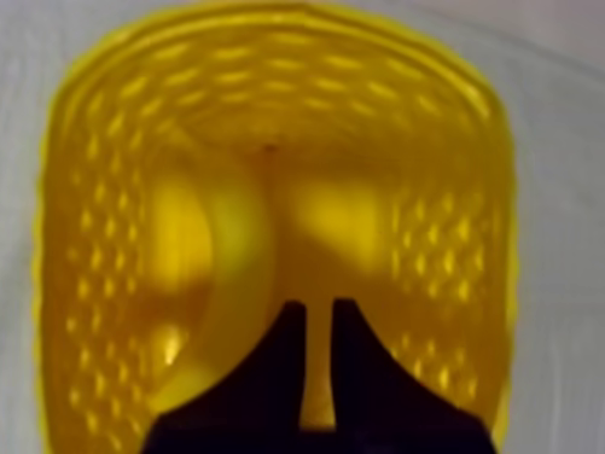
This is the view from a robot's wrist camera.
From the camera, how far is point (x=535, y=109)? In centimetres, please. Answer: 28.9cm
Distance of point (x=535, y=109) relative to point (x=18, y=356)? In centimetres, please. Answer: 36.6cm
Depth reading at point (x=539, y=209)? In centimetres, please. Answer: 28.3cm
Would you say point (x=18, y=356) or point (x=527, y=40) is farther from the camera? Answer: Point (x=527, y=40)
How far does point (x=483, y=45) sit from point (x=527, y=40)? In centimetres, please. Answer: 4.0cm
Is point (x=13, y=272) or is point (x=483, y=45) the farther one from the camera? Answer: Point (x=483, y=45)
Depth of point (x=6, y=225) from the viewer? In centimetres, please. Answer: 23.2cm
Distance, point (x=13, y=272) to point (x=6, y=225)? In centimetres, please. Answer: 2.7cm
